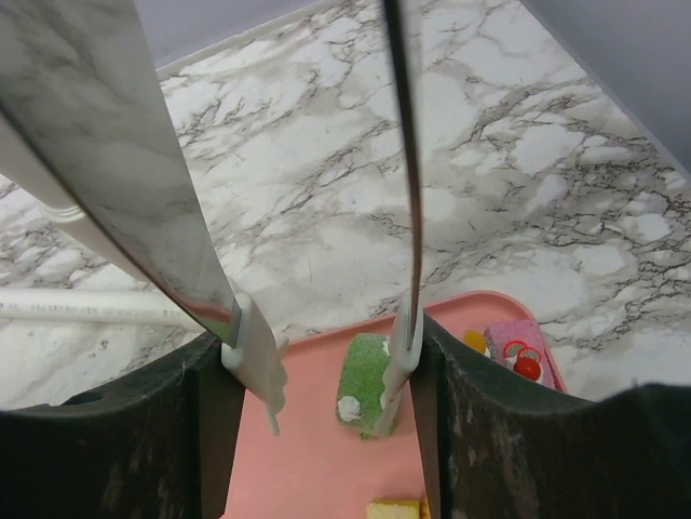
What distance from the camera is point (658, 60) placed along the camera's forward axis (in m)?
0.330

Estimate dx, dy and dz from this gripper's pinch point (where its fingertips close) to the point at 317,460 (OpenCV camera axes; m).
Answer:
(-0.014, 0.107, 0.120)

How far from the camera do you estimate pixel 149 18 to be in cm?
43.9

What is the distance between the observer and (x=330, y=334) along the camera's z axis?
0.295 meters

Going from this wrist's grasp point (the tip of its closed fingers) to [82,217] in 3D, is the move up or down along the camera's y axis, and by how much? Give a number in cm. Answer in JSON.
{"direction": "up", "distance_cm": 3.7}

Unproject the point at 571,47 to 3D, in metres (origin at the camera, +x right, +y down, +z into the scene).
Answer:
(0.209, -0.202, 0.392)

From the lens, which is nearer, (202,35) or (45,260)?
(45,260)

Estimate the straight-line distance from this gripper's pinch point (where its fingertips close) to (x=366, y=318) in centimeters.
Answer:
15.9

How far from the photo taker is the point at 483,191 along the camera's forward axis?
0.331 m

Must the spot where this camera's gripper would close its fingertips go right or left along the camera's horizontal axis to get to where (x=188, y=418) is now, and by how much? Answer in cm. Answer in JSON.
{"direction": "left", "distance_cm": 2.7}

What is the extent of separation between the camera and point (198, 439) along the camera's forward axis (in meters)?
0.090

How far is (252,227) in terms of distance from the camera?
14.08 inches

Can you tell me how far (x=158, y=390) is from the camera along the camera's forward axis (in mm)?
80

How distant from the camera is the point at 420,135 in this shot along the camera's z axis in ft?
1.196

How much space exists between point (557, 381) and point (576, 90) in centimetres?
24.8

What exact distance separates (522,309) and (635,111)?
0.203 m

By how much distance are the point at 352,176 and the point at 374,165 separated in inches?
0.81

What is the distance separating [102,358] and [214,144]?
21.4 centimetres

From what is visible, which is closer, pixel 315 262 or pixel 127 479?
pixel 127 479

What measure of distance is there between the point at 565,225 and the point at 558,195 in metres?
0.026

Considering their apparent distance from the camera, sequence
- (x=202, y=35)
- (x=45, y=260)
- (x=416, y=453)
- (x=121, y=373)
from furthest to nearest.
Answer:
(x=202, y=35)
(x=45, y=260)
(x=121, y=373)
(x=416, y=453)

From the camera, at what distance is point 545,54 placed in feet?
1.236

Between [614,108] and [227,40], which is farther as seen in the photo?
[227,40]

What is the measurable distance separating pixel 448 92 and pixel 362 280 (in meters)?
0.194

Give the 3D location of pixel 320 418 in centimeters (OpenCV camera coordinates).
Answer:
(-1.9, 10.3, 27.9)

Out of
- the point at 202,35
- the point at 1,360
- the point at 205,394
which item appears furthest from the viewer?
the point at 202,35

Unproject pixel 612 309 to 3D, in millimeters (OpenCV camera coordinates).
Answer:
(174, 31, 276)
